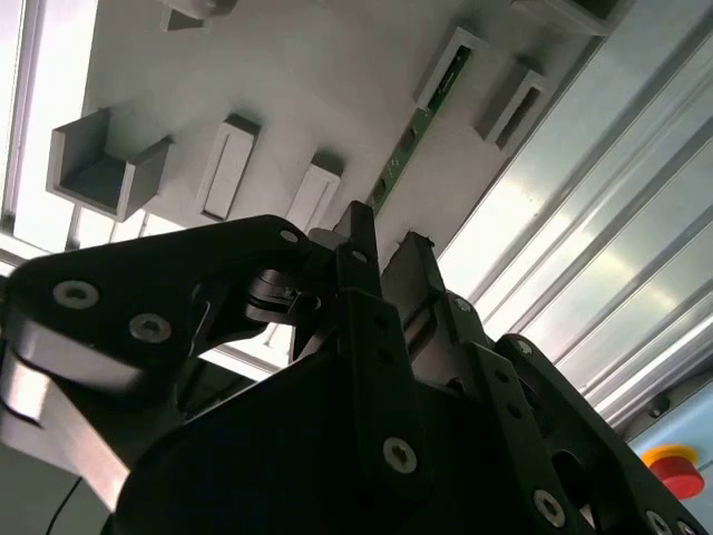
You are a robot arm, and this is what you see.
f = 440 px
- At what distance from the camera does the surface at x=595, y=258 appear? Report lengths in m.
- 0.262 m
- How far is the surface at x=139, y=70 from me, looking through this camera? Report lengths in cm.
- 21.3 cm
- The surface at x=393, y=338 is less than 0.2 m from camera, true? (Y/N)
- Y
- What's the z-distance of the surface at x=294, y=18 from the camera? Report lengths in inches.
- 7.8 in
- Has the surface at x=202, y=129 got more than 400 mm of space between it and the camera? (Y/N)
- N
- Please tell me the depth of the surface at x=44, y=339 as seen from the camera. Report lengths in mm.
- 64 mm
